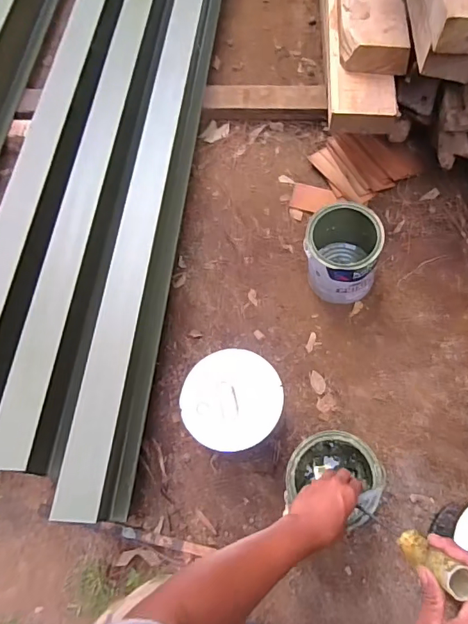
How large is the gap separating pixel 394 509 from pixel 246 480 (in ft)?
1.03

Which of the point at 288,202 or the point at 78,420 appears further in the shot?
the point at 288,202

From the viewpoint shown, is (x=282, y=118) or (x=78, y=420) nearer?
(x=78, y=420)

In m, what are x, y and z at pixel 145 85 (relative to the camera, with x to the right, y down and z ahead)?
(-0.201, -0.560, 1.195)

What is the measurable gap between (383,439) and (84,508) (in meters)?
0.59

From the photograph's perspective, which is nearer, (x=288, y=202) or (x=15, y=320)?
(x=15, y=320)

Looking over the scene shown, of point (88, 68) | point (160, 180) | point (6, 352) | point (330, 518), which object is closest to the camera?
point (330, 518)

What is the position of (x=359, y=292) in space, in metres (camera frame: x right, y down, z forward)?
(0.301, -0.047, 1.050)

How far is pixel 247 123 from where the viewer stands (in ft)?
4.34

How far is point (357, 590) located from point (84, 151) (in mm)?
1083

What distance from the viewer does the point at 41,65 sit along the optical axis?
148.9cm

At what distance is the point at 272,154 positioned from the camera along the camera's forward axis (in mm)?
1289

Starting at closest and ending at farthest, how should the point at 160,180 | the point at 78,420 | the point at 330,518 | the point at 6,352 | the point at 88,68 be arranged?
the point at 330,518 < the point at 78,420 < the point at 6,352 < the point at 160,180 < the point at 88,68

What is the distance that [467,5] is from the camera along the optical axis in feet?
2.42

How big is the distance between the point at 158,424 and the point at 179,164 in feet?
2.03

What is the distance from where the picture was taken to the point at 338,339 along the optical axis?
1.07m

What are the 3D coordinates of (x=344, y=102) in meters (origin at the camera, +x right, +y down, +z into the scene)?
(0.250, -0.461, 0.992)

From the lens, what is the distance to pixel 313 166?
4.113ft

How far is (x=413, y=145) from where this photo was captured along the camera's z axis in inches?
47.67

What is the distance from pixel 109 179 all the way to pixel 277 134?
491 mm

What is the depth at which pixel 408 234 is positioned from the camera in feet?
3.74

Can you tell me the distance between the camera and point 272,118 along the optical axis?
1315mm

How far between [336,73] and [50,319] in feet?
2.62
